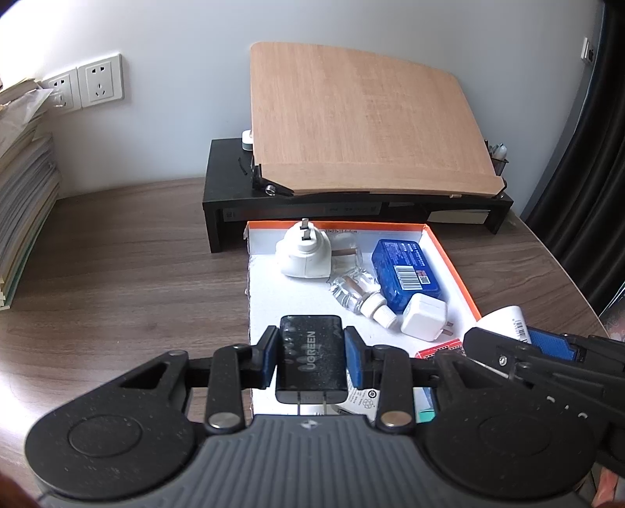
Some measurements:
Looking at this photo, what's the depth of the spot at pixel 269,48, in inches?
13.6 in
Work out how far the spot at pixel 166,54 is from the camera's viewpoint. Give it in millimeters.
318 mm
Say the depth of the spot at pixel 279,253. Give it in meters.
0.310 m
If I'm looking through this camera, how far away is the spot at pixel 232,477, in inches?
1.6 in
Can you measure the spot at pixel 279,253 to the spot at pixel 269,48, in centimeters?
31.8 cm
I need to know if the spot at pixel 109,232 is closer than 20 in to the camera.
Yes
